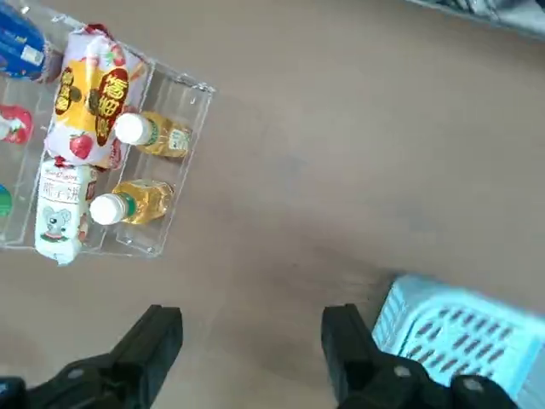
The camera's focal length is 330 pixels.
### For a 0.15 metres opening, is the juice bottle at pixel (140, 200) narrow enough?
Yes

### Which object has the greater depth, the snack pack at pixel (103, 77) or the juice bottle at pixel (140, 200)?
The juice bottle

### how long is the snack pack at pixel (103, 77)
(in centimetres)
16.1 centimetres

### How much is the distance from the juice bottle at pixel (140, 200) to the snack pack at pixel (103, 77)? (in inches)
6.9 inches

